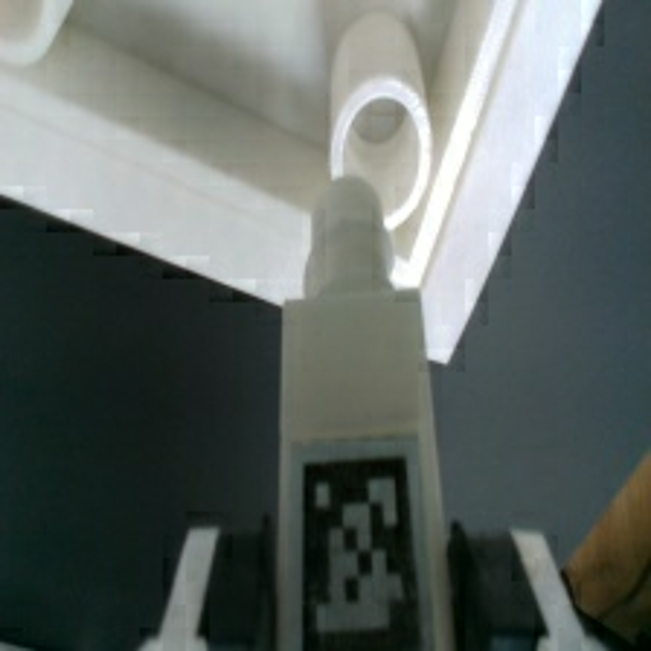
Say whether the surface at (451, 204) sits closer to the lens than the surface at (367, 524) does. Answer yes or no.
No
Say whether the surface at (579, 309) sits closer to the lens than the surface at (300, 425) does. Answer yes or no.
No
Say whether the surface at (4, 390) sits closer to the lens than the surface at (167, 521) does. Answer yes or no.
Yes
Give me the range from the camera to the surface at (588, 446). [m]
0.255 m
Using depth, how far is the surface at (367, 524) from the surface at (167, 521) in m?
0.240 m
